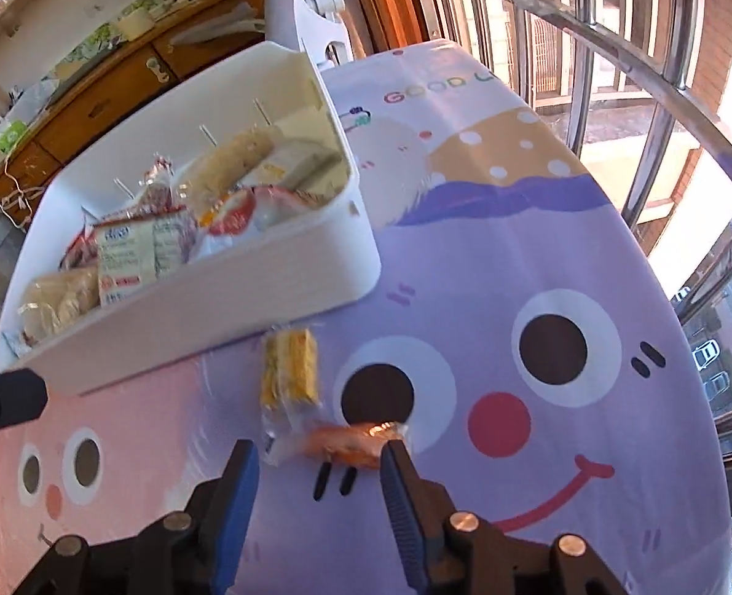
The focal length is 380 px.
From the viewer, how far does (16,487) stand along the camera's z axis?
22.8cm

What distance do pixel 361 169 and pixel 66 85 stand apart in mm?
1255

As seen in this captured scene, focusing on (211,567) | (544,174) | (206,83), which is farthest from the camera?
(206,83)

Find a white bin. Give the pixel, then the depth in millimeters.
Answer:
(219, 297), 178 millimeters

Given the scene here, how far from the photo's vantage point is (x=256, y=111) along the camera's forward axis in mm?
324

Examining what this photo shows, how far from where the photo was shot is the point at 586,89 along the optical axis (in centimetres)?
30.8

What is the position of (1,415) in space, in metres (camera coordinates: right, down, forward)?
(-0.112, 0.032, 0.071)

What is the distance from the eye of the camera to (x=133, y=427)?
0.732 ft

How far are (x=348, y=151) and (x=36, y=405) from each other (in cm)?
16.1

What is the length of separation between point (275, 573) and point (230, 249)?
16.9 centimetres

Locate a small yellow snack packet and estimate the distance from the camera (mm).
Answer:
(290,367), 189 mm

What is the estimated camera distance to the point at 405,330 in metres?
0.209

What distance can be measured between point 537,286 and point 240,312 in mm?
168

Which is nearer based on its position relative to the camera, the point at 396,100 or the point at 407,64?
the point at 396,100

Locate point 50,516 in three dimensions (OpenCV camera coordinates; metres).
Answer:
(-0.281, 0.188, 0.203)

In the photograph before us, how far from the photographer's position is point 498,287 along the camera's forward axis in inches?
8.17

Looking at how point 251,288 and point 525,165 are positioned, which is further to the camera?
point 525,165

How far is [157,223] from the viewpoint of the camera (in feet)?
0.653

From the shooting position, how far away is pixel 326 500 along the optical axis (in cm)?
17.3
